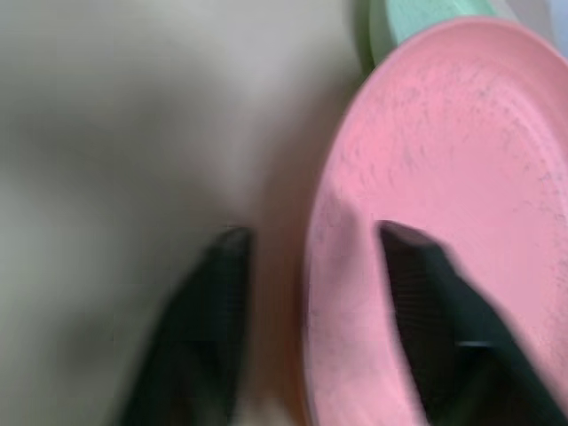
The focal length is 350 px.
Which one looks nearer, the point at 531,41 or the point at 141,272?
the point at 141,272

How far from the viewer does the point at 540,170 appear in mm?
189

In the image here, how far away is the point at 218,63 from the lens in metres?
0.127

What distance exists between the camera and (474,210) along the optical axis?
166mm

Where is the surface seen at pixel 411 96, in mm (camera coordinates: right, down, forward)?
(53, -47, 141)

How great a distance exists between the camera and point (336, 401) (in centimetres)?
10.5

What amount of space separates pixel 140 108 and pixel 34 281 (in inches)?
2.24

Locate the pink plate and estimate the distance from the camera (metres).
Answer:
(444,177), 0.157 metres

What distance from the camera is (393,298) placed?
0.297ft

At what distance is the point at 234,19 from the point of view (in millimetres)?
135

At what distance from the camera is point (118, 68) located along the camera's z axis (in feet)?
0.351

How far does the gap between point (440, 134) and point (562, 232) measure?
104mm

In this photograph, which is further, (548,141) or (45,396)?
(548,141)

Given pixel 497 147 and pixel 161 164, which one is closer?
pixel 161 164

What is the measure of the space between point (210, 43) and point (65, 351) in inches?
4.25

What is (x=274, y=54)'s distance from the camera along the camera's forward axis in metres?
0.143

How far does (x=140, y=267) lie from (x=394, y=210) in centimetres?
9.5

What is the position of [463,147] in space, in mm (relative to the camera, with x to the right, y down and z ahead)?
(87, -31, 164)
